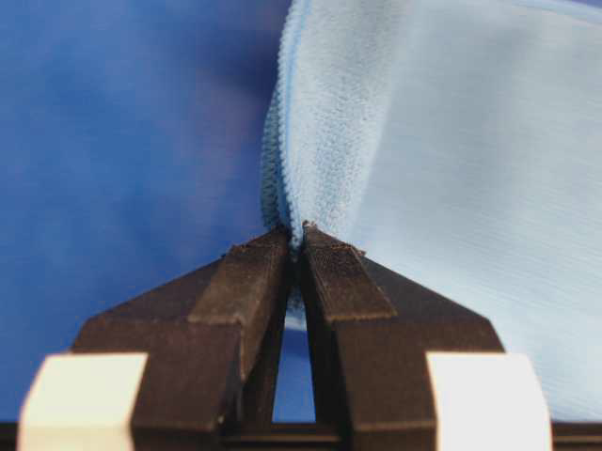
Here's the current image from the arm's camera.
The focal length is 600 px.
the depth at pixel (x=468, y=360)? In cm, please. Around 7.9 centimeters.
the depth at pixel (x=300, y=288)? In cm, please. Around 15.6 centimeters.
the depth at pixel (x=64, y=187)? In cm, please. Around 22.4 centimeters.
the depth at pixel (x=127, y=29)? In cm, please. Around 23.8 centimeters.
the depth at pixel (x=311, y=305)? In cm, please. Around 12.6 centimeters.
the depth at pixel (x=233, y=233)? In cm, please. Around 21.3 centimeters.
